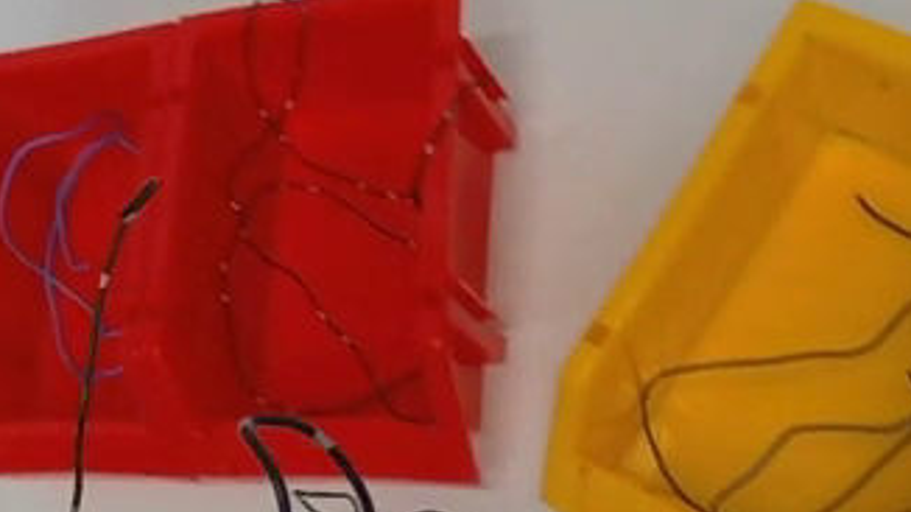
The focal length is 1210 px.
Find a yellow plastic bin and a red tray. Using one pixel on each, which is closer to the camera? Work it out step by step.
Yellow plastic bin: at (906, 233), depth ≈ 41.2 cm
Red tray: at (314, 121), depth ≈ 53.3 cm
Depths: 41.2 < 53.3
Closer to the camera: yellow plastic bin
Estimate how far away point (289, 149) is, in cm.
53.5
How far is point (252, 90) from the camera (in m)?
0.51
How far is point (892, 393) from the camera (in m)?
0.41
